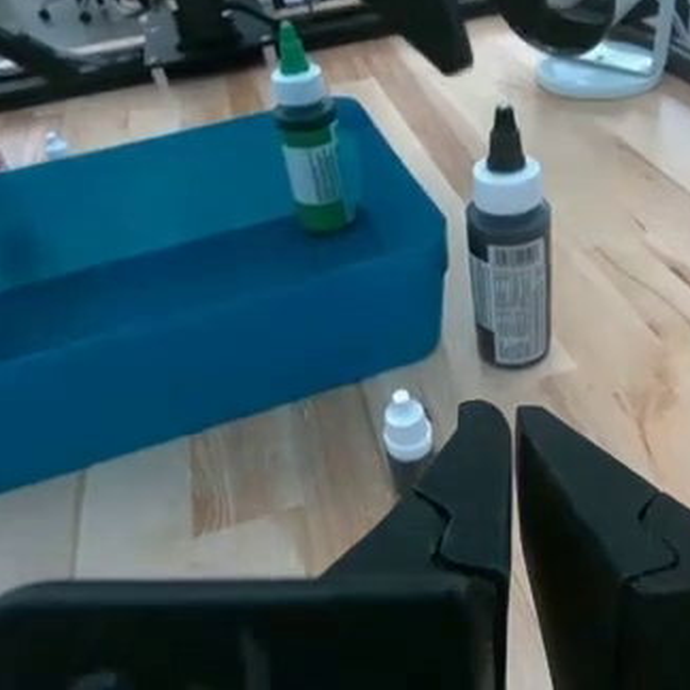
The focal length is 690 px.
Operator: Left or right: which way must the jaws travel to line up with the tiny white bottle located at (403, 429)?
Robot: Left.
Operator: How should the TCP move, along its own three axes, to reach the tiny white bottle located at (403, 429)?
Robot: Left 1.0 inches, then down 2.8 inches, then forward 4.8 inches.
